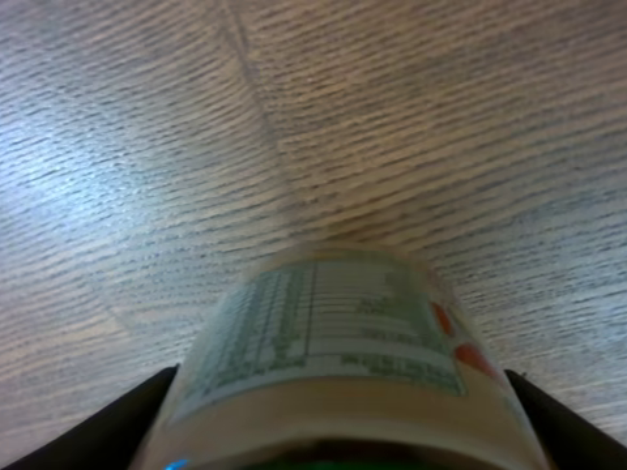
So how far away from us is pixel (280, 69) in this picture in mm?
121
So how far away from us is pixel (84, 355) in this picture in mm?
160
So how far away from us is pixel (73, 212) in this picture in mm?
142
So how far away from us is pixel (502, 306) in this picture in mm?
133
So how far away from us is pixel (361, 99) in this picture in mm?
120
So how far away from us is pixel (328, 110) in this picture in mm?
122
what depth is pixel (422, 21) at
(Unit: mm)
112
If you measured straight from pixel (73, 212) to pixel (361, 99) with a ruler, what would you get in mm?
99
